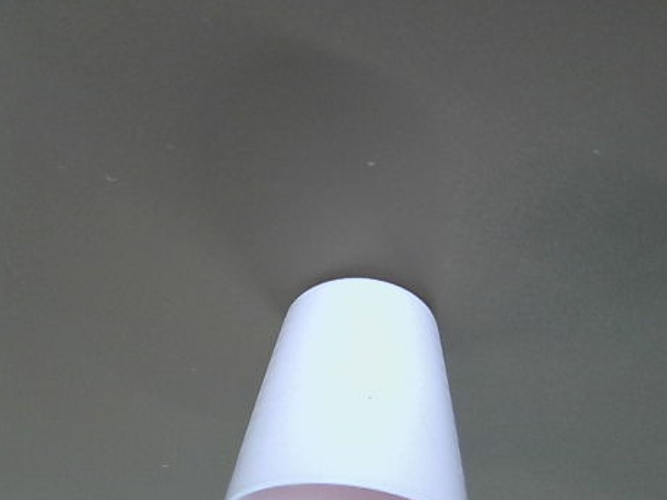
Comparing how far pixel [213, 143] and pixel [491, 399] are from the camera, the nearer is pixel [213, 143].
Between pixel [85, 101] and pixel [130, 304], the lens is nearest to pixel [85, 101].
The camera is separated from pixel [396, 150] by 8.0 inches.
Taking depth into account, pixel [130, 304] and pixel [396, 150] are 5.1 inches apart.
